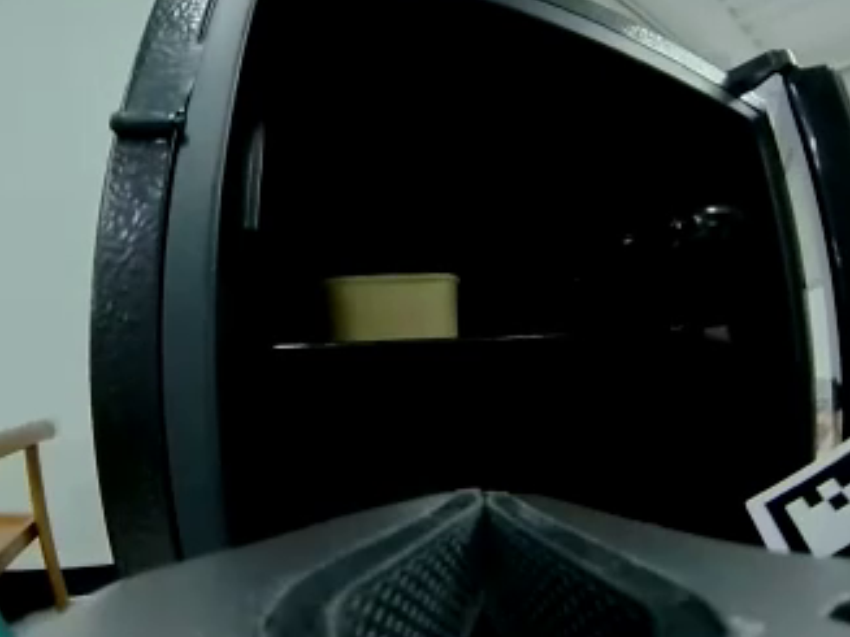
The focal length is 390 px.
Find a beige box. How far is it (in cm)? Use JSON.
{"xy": [388, 308], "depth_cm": 26.0}
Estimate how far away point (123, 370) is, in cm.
8.0
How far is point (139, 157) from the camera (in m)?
0.086
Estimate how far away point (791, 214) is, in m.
0.245
